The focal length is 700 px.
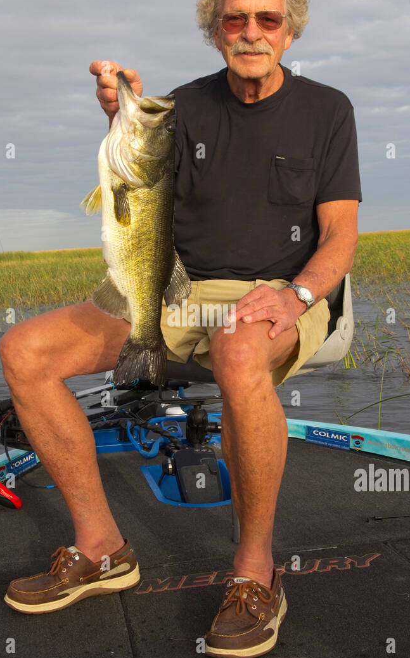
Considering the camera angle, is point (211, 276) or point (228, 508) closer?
point (211, 276)

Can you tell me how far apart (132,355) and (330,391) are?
5.98 m

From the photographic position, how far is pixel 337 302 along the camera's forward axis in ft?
10.9

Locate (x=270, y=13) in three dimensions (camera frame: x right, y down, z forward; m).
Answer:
(0.28, -1.37, 3.06)

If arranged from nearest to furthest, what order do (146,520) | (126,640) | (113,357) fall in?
1. (126,640)
2. (113,357)
3. (146,520)

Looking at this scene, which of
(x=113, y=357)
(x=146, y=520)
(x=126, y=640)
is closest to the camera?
(x=126, y=640)

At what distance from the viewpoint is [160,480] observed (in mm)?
4235

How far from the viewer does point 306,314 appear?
2915 millimetres

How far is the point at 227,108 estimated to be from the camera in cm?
331

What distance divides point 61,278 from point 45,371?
17.0 meters

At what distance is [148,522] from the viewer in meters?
3.70

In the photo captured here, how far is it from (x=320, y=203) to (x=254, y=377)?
1.09 meters

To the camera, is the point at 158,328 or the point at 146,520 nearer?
the point at 158,328

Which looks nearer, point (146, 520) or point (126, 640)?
point (126, 640)

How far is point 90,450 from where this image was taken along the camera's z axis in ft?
9.80

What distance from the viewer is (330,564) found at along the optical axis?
3.10 metres

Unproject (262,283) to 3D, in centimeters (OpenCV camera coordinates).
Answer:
(25, -20, 300)

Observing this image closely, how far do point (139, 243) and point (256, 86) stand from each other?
987 mm

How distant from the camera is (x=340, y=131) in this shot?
3236 millimetres

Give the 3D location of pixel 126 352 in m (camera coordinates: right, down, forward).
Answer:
(-0.33, 0.10, 2.88)

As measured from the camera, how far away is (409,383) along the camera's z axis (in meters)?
8.54

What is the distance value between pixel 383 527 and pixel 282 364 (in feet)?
3.80

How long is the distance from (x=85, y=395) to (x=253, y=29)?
2.65 m
